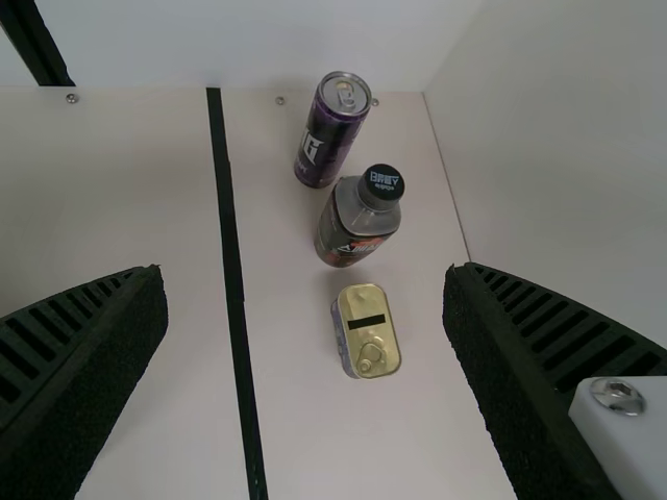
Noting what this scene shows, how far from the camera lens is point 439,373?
0.49m

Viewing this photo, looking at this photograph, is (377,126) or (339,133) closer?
(339,133)

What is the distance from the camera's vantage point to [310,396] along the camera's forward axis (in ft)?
1.46

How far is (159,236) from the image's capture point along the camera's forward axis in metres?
0.47

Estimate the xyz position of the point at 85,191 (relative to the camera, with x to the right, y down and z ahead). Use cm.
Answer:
(-28.3, -6.6, 46.2)

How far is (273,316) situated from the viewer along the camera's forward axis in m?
0.47

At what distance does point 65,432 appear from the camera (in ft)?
0.21

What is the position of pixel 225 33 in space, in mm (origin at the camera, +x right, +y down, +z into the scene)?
(-126, -250, 471)

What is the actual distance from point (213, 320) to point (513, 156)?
38.4cm

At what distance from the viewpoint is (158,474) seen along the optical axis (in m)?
0.39

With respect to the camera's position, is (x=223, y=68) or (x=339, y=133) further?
(x=223, y=68)

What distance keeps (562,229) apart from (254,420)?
0.37 meters

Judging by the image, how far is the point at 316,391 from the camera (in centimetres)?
44.9

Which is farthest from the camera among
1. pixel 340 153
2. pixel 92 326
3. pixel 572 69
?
pixel 340 153

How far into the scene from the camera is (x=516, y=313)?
0.09 m

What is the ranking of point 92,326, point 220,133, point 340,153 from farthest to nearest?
point 220,133 > point 340,153 > point 92,326

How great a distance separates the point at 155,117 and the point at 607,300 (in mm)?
540

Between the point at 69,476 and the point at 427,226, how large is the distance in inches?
20.68

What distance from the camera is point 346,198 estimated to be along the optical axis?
0.39 meters

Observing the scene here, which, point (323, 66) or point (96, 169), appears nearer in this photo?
point (96, 169)

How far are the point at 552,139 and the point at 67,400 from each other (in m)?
0.46

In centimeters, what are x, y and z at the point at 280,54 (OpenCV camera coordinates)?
(-6.8, -24.6, 51.6)

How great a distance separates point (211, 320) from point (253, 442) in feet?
0.44
